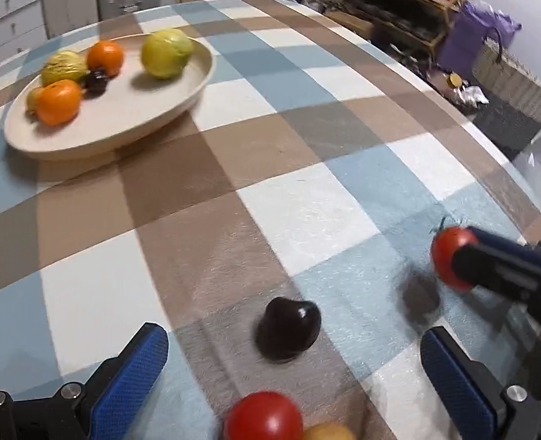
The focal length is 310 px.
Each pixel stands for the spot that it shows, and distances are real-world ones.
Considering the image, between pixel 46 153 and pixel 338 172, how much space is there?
20.4cm

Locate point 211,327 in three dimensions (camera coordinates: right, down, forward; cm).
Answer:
(-2.9, 5.0, 13.7)

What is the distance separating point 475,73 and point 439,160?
949 millimetres

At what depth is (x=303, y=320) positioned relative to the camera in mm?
123

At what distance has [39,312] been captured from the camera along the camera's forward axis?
127 mm

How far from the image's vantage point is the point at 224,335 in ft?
0.446

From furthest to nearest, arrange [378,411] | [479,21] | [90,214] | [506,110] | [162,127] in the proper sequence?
[479,21] > [506,110] > [162,127] > [90,214] > [378,411]

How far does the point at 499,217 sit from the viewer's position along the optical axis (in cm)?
20.5

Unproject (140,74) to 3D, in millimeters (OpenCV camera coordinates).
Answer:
(-130, -144, 259)

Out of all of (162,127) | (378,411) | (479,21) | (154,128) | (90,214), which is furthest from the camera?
(479,21)

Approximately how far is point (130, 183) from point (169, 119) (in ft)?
0.175

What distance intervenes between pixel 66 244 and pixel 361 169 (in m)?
0.202

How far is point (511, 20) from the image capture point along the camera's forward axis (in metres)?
0.803

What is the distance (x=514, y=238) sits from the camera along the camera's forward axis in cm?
19.4

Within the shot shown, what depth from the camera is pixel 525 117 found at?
759 millimetres

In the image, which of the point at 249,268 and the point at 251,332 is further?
the point at 249,268

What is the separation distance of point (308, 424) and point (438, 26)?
5.696 feet

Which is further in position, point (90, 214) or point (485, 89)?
point (485, 89)

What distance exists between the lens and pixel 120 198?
6.94 inches

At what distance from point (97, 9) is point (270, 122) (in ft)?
5.501

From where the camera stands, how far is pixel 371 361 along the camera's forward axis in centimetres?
13.4

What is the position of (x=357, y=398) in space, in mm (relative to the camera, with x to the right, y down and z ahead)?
(40, 84, 122)

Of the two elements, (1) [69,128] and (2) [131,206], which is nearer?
(2) [131,206]
